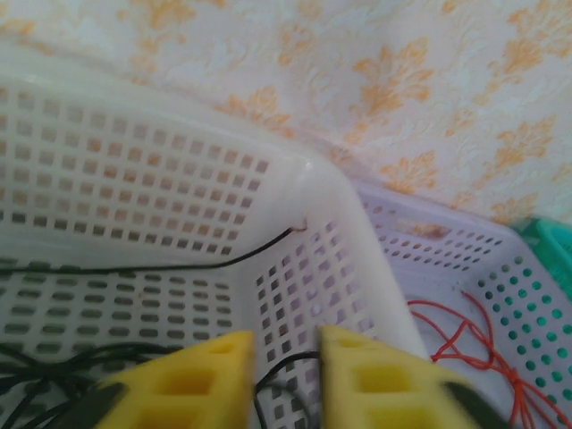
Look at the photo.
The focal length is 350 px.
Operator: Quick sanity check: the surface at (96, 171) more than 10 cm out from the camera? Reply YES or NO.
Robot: YES
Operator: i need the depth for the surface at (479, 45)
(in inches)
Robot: 8.5 in
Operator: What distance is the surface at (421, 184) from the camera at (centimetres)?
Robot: 30.2 cm
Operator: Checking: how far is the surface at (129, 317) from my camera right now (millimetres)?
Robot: 203 mm
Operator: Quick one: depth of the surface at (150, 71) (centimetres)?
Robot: 19.6 cm
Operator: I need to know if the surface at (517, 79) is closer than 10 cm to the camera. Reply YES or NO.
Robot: NO
